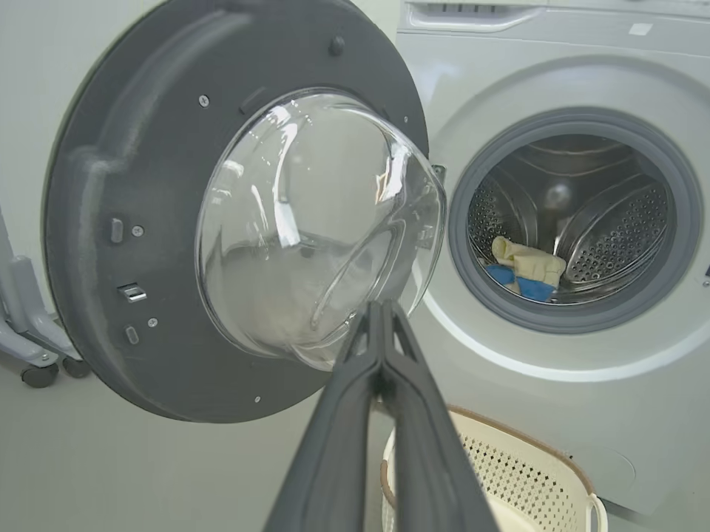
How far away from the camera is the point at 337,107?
12.44 inches

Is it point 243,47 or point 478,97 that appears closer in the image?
point 243,47

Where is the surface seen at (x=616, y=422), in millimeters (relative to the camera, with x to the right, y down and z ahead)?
(413, 249, 543)

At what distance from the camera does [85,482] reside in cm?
62.6

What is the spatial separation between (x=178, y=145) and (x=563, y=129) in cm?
46.3

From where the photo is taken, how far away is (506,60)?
44.8cm

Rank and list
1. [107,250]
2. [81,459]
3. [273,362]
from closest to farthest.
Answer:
[107,250] < [273,362] < [81,459]

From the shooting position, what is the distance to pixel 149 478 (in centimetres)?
64.4

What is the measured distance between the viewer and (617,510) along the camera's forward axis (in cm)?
61.2

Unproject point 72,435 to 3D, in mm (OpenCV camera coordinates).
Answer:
(-535, 323, 711)

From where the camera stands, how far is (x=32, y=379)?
80.1 centimetres

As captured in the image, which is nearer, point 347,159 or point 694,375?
point 347,159

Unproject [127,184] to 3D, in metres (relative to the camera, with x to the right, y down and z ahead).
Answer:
(-0.154, -0.056, 0.252)

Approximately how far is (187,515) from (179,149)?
598 millimetres

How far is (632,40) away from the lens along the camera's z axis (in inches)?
14.54

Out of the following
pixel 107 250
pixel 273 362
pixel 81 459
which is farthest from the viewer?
pixel 81 459

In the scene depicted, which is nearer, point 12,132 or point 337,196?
point 337,196

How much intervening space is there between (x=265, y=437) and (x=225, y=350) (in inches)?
17.83

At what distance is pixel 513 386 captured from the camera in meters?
0.61

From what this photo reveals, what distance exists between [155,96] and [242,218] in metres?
0.10

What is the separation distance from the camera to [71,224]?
0.806ft

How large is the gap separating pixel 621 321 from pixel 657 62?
34.5cm

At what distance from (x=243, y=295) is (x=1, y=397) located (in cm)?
81.9
